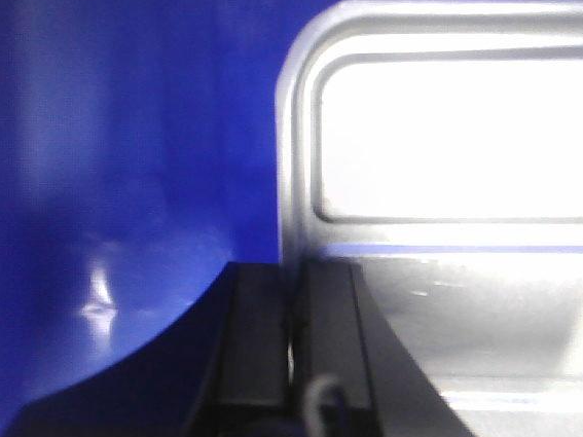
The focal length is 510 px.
Taking depth into account, the spot at 446,281 and the spot at 151,423 are 3.9 in apart.
Taking depth into account, the silver tray at 458,142 and the spot at 460,27 are 1.0 in apart.
Taking depth into account, the spot at 297,288 and the spot at 101,192 are 6.6 in apart.
Taking depth into account, the spot at 520,155 and the spot at 529,257 are 1.3 in apart.
Judging by eye, the silver tray at 458,142 is 4.6 in from the camera.
The spot at 297,288 sits 4.3 in from the camera.
